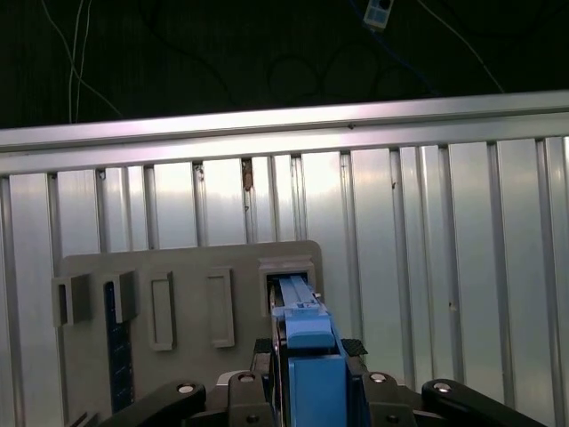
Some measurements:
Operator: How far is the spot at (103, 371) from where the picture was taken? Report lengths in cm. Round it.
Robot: 27 cm.
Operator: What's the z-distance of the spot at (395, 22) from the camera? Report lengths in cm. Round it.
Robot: 111 cm.
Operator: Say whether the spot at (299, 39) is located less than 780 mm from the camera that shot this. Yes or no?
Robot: No.
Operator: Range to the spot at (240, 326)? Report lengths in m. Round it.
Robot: 0.27 m.
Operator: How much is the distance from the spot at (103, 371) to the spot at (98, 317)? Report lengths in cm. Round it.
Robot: 4 cm.
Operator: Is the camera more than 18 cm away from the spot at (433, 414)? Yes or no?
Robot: No.
